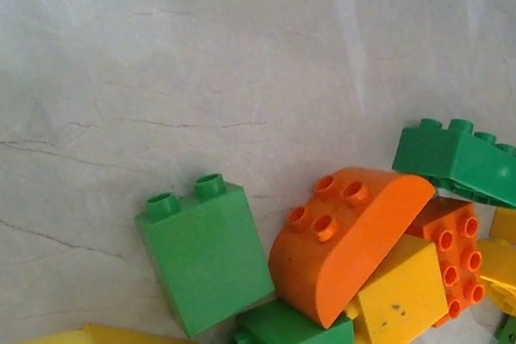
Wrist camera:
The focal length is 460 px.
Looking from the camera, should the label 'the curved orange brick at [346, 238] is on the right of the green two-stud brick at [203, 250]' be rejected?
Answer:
No.
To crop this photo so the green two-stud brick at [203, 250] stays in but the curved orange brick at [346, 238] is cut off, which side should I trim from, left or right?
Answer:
Right.
